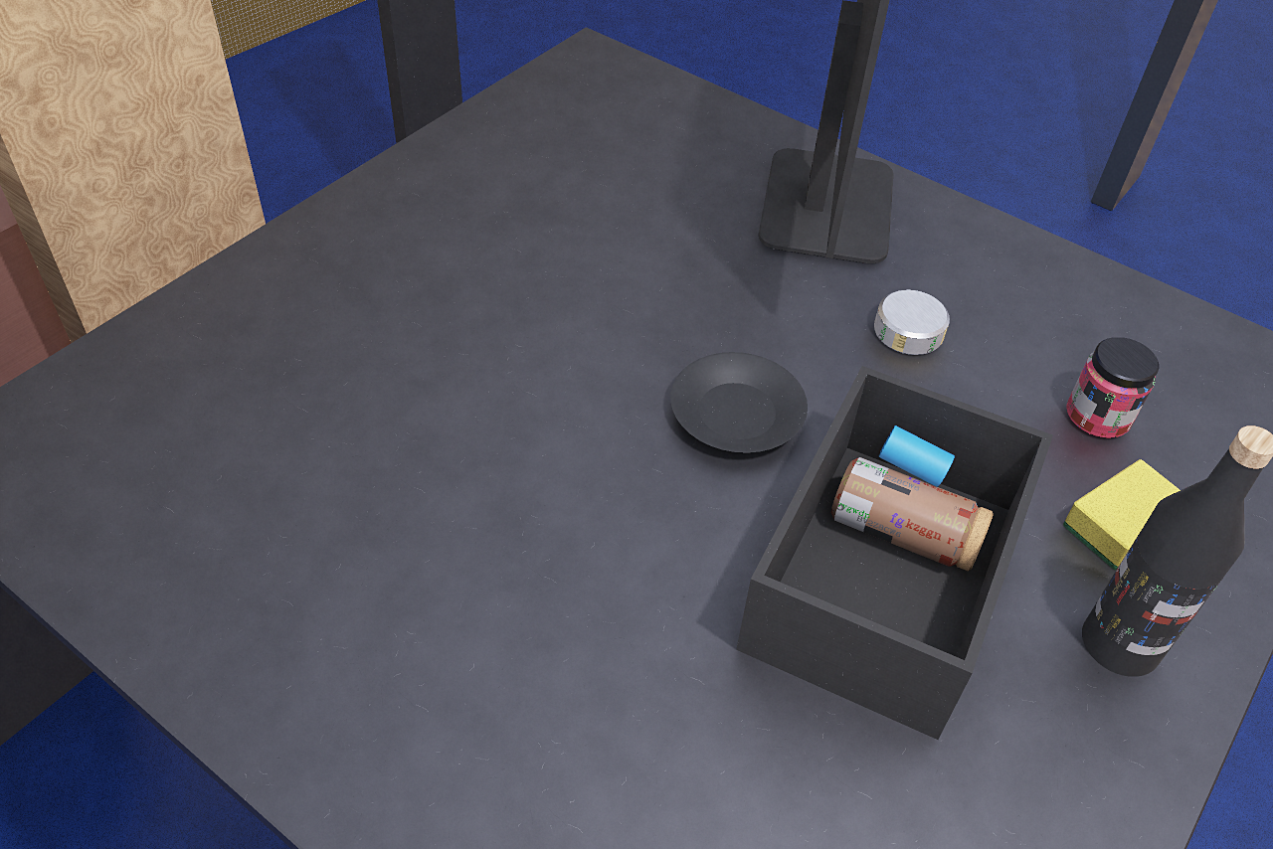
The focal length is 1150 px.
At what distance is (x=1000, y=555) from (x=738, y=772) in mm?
307

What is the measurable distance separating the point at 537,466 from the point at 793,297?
41.6 cm

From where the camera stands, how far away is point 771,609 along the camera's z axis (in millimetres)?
1031

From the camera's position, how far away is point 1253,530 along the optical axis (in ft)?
4.025

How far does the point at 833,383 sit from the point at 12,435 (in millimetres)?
909

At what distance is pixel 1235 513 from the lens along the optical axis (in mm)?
944

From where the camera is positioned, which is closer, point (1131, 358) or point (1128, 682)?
point (1128, 682)

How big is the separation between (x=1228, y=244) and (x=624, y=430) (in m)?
2.056

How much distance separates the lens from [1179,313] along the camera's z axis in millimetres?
1454

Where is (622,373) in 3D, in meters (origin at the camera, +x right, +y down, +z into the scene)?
(-0.017, -0.060, 1.342)

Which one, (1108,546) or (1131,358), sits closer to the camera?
(1108,546)

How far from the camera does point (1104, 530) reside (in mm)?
1171

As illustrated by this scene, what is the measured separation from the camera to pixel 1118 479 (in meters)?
1.214

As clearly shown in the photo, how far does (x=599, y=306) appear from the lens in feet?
4.647

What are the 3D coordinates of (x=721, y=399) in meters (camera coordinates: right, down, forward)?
(0.097, -0.029, 1.316)

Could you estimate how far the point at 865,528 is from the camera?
1.166 metres

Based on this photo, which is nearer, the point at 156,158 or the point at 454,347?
the point at 454,347
